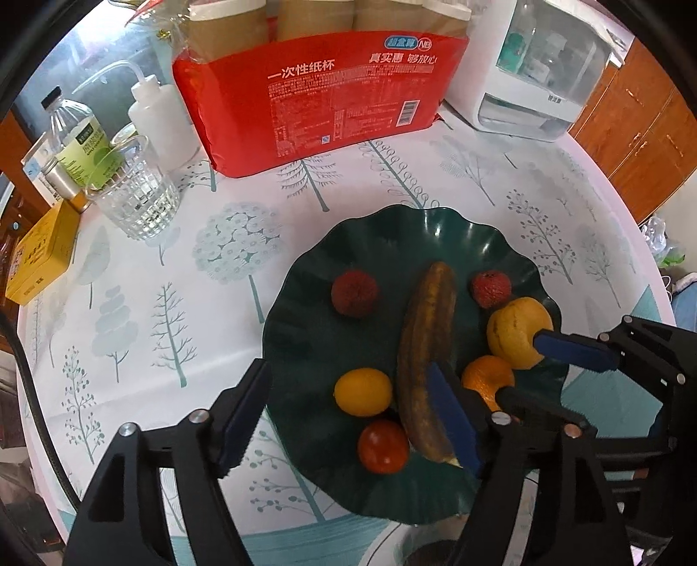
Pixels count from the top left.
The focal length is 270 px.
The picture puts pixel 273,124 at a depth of 194 millimetres.
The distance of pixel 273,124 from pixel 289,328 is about 175 millimetres.
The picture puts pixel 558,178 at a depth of 285 millimetres.
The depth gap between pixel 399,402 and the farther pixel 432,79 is 48 millimetres.
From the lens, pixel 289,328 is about 175 millimetres away.
